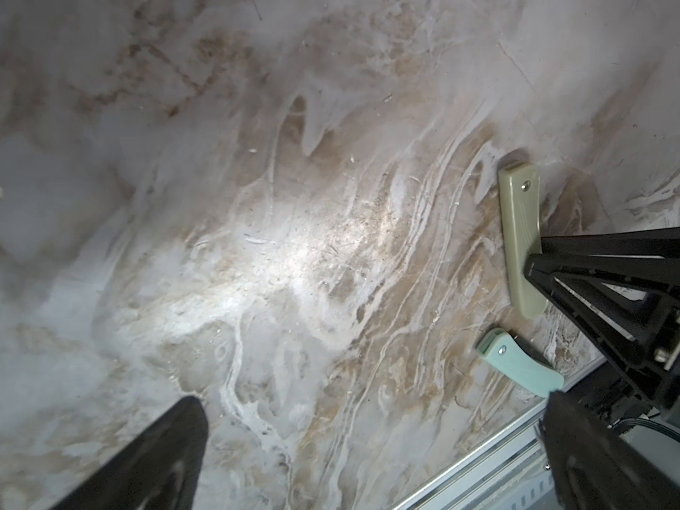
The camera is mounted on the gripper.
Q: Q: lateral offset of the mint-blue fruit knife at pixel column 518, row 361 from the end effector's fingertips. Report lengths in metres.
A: 0.095 metres right.
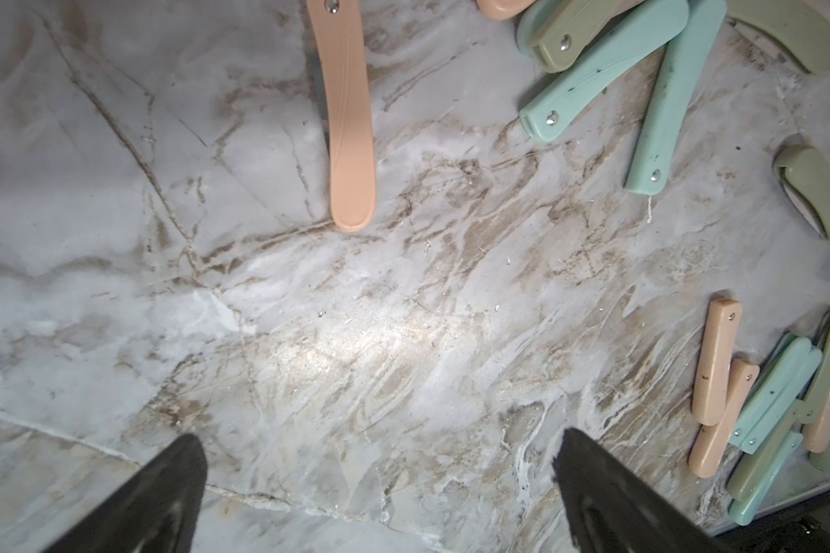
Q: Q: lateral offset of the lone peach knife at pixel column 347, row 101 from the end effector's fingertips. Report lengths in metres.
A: 0.014 metres left.
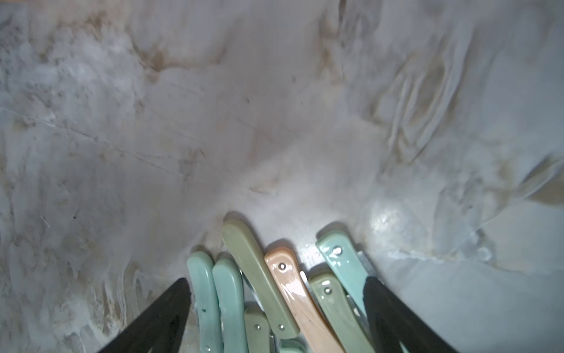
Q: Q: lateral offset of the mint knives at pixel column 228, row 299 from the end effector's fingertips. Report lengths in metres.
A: 0.041 metres left.
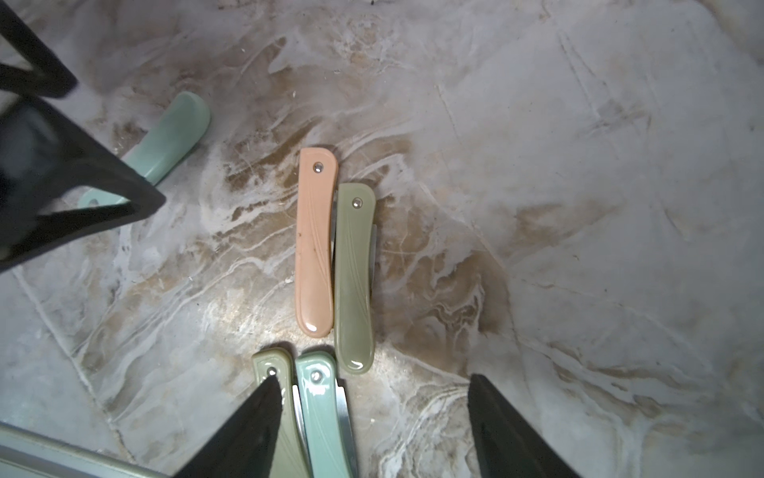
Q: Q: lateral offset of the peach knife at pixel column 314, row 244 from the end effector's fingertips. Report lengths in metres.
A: 0.035 metres left.
